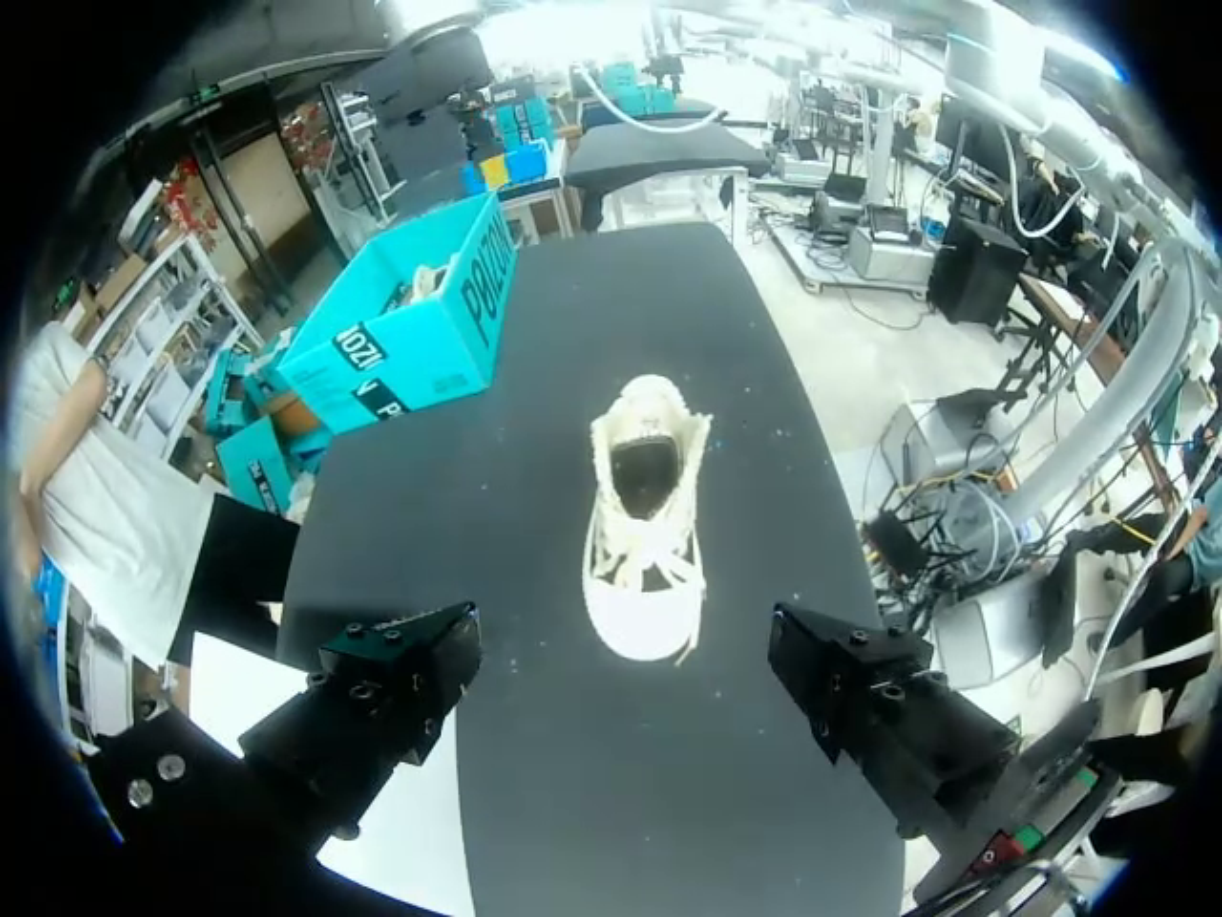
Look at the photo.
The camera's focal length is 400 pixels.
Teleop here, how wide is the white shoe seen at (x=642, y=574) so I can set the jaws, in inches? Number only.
2.9
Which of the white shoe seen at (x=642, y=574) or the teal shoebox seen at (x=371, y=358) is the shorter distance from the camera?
white shoe
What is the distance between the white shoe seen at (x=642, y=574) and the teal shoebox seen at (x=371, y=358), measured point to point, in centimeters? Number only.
41.1
